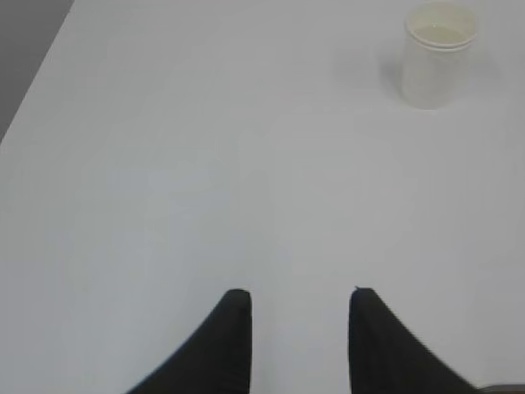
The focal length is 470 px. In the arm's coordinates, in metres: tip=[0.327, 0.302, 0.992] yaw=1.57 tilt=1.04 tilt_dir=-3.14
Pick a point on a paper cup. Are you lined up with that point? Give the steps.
Paper cup: at (438, 55)
Going straight down, the gripper lands: below the picture
Error right in the picture ≈ 0.132 m
Error up in the picture ≈ 0.333 m
Picture right, in the arm's axes = (cos(yaw), sin(yaw)) = (cos(1.57), sin(1.57)) = (0.001, 1.000)
Picture up, in the arm's axes = (-sin(yaw), cos(yaw)) = (-1.000, 0.001)
Move = error right · picture right + error up · picture up = 0.132 · (0.001, 1.000) + 0.333 · (-1.000, 0.001) = (-0.333, 0.132) m
Goal = tip + move = (0.327, 0.302) + (-0.333, 0.132) = (-0.006, 0.434) m
Distance to move = √((-0.333)² + 0.132²) = 0.358 m
Lined up (within 0.02 m)? 0.358 ≥ 0.02, so no
